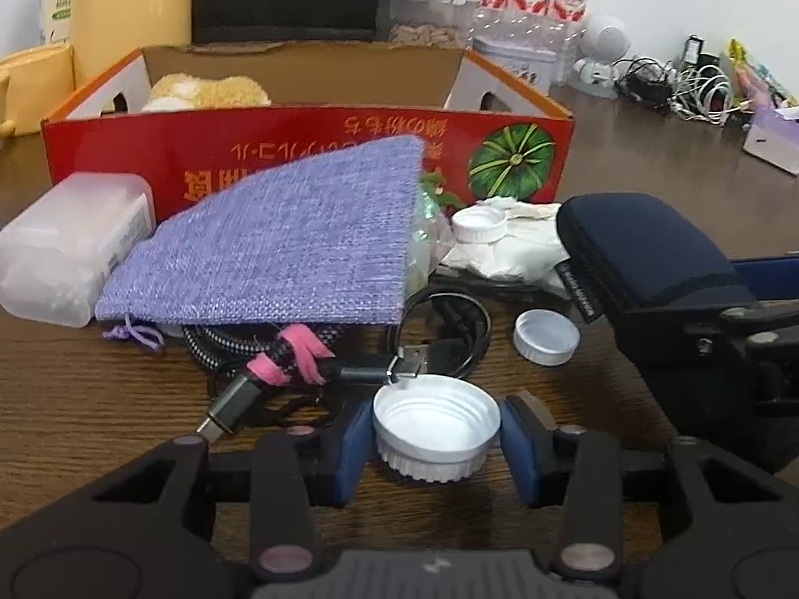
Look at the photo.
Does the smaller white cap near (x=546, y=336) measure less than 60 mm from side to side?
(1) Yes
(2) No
(1)
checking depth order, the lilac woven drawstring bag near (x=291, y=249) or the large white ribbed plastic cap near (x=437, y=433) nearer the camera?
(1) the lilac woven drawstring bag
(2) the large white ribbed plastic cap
(2)
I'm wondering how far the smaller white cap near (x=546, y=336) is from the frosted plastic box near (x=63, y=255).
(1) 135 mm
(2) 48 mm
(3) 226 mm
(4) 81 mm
(3)
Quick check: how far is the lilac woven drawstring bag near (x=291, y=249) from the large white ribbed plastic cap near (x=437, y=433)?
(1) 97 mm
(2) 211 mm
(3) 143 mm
(1)
